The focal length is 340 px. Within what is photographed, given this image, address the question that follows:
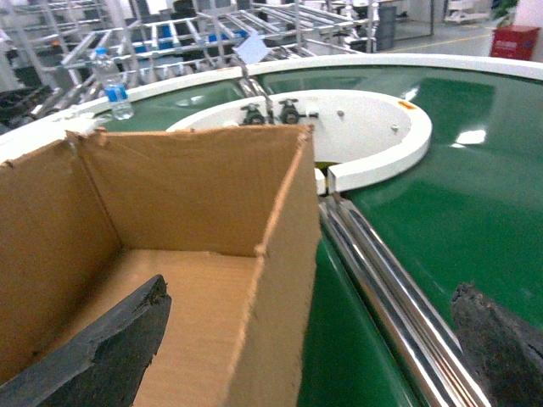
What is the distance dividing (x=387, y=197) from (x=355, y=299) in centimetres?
24.2

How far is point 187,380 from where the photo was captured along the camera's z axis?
1.110 ft

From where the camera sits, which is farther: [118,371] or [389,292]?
[389,292]

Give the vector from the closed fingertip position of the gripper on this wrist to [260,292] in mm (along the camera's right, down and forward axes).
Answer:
(-18, 19, 75)

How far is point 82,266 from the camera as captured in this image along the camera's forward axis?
1.493 feet

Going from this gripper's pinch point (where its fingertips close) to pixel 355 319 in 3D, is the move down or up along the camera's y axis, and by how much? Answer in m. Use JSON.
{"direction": "down", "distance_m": 0.105}

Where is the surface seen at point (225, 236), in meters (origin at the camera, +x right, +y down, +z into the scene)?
(-0.072, 0.036, 0.467)

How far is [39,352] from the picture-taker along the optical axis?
387mm

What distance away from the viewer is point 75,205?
441mm

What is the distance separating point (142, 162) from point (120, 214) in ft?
0.340

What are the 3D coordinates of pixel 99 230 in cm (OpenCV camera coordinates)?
(-25.3, 2.8, 48.1)

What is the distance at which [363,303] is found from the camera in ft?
1.374

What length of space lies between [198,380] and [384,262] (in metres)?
0.277

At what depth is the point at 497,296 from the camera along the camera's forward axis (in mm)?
402

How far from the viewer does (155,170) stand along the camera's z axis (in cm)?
42.9

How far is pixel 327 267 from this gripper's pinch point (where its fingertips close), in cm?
38.3

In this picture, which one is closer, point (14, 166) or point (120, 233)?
point (14, 166)

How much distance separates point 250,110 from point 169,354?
0.813 meters

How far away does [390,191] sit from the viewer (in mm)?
615

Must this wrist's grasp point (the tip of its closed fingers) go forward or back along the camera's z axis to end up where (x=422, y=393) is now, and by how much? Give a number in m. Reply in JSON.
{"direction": "forward", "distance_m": 0.216}

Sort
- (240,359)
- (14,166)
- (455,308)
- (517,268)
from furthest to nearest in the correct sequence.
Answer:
(517,268) > (14,166) > (240,359) > (455,308)

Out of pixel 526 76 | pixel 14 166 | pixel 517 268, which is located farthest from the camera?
pixel 526 76

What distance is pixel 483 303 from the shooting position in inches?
3.37

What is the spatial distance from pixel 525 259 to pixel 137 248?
54.9 centimetres

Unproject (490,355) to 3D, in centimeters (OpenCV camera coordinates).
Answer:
(5.2, 3.6, 8.3)

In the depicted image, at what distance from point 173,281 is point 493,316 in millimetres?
428

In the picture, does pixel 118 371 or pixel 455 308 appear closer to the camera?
pixel 118 371
